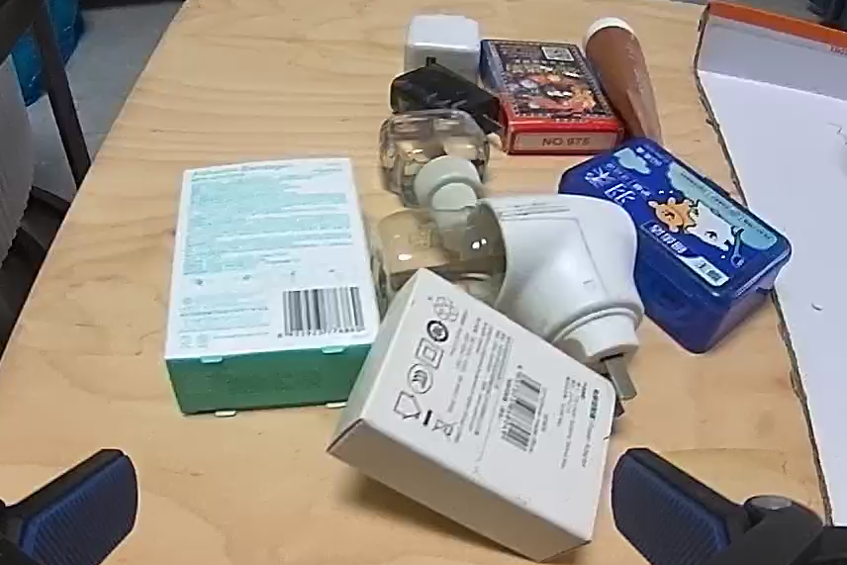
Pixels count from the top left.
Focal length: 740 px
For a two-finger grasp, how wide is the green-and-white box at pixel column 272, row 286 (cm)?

Roughly 6.9 centimetres.

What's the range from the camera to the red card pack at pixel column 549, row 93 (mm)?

It's 359 millimetres away.

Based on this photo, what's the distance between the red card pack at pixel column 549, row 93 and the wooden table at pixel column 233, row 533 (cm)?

It's about 26.1 centimetres.

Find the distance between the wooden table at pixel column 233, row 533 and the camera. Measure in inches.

It's 8.6 inches away.

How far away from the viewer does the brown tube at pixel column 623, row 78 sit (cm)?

About 35.7 centimetres.

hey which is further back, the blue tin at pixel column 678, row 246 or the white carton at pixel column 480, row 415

Probably the blue tin.

